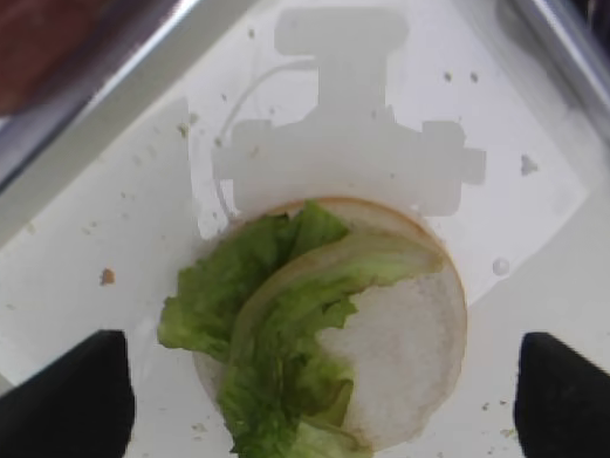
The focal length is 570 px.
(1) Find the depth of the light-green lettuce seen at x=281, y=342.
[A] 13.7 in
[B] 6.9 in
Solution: B
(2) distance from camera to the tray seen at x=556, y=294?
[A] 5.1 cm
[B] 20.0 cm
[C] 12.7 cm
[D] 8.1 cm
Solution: B
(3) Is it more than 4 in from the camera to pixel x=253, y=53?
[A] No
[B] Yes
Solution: B
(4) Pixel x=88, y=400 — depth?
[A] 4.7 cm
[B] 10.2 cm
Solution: B
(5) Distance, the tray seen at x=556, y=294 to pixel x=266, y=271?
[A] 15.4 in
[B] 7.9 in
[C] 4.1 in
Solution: C
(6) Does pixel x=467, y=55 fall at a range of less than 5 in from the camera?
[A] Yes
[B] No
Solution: B
